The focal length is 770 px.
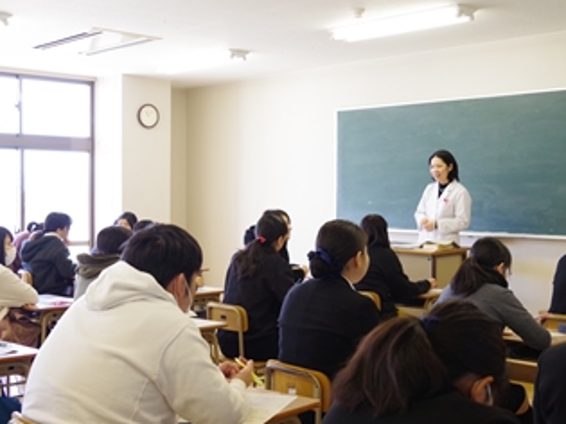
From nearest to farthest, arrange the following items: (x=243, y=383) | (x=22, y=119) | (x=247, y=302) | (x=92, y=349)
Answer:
(x=92, y=349), (x=243, y=383), (x=247, y=302), (x=22, y=119)

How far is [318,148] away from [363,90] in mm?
879

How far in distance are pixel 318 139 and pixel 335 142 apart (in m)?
0.26

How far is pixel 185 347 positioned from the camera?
2.04 metres

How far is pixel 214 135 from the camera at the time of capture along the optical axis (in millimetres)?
10019

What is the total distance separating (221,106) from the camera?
9.92 m

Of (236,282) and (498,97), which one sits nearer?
(236,282)

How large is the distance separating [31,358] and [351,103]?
18.4 ft

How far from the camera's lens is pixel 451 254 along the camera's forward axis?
19.2 feet

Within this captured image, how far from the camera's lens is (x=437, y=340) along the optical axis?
1.48 m

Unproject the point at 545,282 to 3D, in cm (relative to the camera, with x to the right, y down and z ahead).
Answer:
(234, 63, 679)

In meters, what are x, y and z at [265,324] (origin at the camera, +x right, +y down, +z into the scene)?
(-0.10, 0.63, 4.29)

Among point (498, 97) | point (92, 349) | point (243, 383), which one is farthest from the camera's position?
point (498, 97)

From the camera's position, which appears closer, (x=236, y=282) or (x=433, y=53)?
(x=236, y=282)

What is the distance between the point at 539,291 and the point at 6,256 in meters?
4.58

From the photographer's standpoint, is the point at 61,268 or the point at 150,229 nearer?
the point at 150,229

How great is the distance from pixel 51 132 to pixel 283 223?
5.78m

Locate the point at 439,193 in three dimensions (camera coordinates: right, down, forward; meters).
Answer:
(1.38, -0.17, 6.73)

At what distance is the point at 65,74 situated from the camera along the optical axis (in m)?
9.28

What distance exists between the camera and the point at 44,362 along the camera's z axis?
214 centimetres

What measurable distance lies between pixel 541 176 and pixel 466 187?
2.51 ft

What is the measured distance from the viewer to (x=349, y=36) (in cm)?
670

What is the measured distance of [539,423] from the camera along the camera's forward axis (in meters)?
2.19
